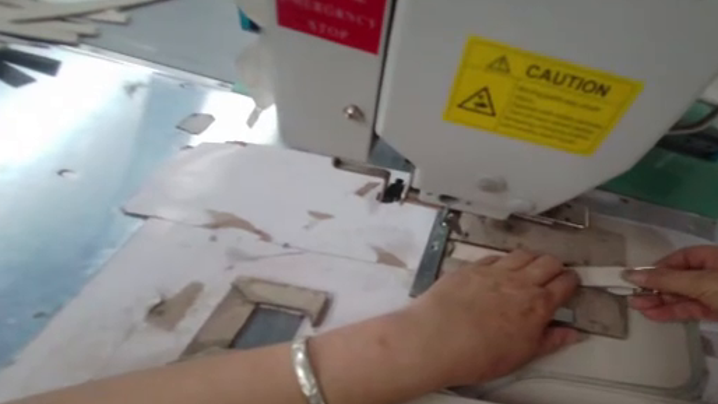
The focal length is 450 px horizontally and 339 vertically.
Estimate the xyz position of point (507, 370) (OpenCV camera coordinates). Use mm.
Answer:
(79, 122, 217)

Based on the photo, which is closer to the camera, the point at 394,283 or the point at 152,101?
the point at 394,283

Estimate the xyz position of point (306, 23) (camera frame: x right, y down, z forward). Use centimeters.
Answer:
(-1.4, -7.9, 17.4)

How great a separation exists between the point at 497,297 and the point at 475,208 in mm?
68

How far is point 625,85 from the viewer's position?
0.470 ft

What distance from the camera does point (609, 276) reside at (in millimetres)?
294

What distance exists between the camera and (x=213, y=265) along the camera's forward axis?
30.4 cm

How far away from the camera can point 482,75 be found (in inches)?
6.27

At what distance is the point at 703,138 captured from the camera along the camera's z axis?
1.413ft

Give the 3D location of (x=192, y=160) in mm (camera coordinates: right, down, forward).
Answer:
(-114, -36, 376)

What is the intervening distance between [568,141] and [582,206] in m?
0.225

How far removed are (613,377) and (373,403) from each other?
0.577 ft

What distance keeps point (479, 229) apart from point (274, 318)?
167 mm

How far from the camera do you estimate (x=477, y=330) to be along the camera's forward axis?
0.210 metres

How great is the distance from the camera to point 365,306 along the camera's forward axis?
0.917 ft

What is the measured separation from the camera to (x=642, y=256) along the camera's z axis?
0.332 metres

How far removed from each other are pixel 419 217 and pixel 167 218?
0.167 meters

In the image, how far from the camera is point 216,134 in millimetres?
401

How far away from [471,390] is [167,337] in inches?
6.84
